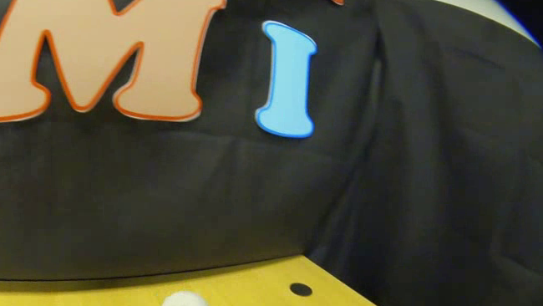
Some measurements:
Based on this photo, what's the distance between the spot at [412, 242] and the spot at [397, 235]?
Options: 1.5 in | 1.0 in | 0.7 in | 2.4 in
2.4 in
Based on this photo, what's the distance between the spot at [201, 228] and the spot at [295, 28]?
Options: 9.7 in | 4.6 in | 20.2 in | 42.3 in
20.2 in
Based on this photo, what's the distance between the spot at [403, 95] and the spot at [78, 79]?
Options: 21.1 in | 35.9 in
35.9 in
Tell me which of the spot at [412, 242] and the spot at [295, 28] is more distant from the lens.
Options: the spot at [412, 242] | the spot at [295, 28]
the spot at [412, 242]
